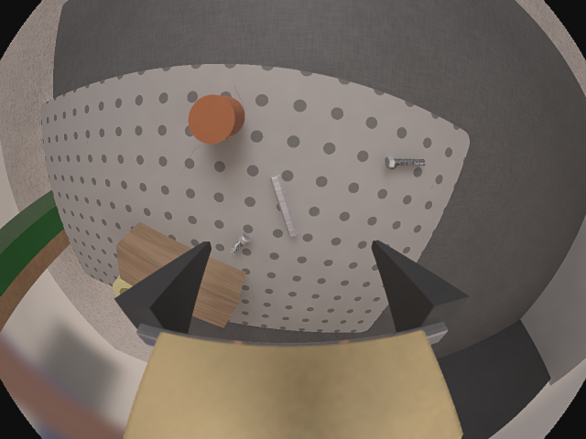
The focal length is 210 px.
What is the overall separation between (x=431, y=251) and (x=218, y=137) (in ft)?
0.838

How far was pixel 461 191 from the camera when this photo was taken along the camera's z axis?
173 mm

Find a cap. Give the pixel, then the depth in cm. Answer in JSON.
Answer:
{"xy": [215, 118], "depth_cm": 11.6}

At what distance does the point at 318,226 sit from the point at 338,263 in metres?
0.054

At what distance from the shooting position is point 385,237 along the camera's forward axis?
0.199 m

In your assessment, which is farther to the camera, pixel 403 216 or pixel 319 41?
pixel 403 216

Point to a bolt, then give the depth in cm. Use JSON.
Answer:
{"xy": [243, 240], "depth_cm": 18.8}

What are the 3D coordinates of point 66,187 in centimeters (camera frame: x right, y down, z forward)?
(-32.2, -4.5, 16.4)

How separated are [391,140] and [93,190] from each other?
32.8cm

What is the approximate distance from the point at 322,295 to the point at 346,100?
8.47 inches

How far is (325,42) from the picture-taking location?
114 millimetres

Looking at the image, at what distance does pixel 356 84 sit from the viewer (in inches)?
5.07

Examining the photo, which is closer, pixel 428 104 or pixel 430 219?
pixel 428 104

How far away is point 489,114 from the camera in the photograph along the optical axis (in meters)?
0.127

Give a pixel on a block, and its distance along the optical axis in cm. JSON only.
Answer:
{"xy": [163, 249], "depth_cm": 18.5}

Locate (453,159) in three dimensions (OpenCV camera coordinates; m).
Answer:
(0.157, -0.058, 0.154)

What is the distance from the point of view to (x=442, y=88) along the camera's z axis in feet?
0.405

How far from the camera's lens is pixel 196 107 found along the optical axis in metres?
0.112

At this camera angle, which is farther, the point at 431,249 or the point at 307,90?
the point at 431,249

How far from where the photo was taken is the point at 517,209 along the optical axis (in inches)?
7.16
